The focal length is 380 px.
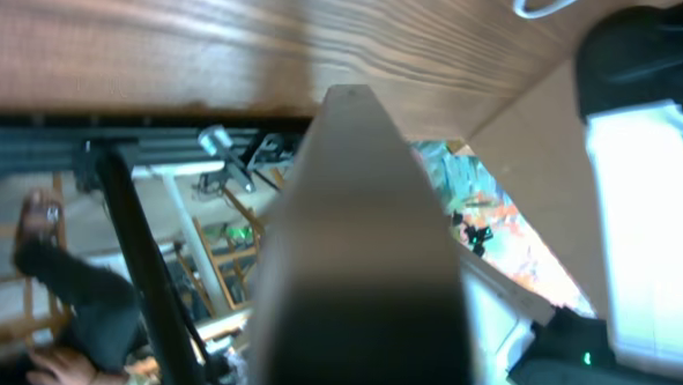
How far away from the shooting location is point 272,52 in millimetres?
347

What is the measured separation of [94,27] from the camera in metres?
0.25

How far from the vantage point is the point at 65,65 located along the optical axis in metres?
0.27

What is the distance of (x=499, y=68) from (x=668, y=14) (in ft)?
1.42

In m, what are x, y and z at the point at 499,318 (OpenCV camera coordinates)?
(0.136, 0.108, 0.317)

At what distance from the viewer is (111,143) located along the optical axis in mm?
336

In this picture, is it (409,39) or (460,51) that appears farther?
(460,51)

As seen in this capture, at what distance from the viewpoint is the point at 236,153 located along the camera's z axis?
41.2cm

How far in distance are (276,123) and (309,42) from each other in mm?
112

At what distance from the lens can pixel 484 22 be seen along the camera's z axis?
472mm

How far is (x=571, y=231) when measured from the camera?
2.593 ft

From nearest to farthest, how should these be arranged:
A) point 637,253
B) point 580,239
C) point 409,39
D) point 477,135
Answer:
point 637,253, point 409,39, point 580,239, point 477,135

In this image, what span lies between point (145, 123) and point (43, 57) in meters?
0.10

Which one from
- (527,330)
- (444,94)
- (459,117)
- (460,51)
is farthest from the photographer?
(459,117)

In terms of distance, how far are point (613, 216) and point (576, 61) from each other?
0.11 metres

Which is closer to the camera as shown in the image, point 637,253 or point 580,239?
point 637,253

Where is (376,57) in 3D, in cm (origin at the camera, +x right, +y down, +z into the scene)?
(4.0, -15.5, 42.9)

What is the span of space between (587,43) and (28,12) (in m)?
0.35

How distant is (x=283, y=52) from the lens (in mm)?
355

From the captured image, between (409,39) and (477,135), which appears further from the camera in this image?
(477,135)

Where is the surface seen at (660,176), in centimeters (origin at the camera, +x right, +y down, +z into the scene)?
(20.3, -1.0, 23.2)

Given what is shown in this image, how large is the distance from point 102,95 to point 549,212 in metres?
0.84

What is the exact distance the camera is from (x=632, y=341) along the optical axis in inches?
9.94
